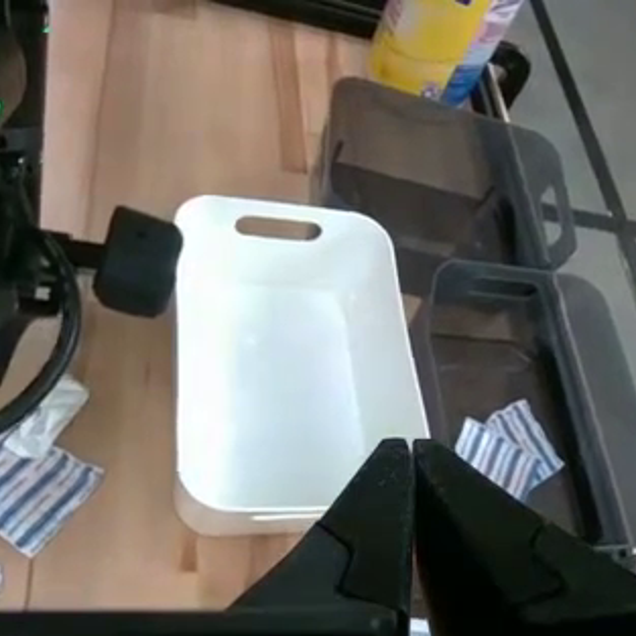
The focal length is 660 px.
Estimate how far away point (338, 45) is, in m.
0.65
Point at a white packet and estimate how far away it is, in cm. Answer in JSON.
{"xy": [29, 443], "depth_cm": 37.6}
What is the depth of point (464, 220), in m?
0.59
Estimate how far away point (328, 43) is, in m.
0.65
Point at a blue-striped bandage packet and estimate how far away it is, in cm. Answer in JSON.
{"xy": [494, 456], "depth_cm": 46.9}
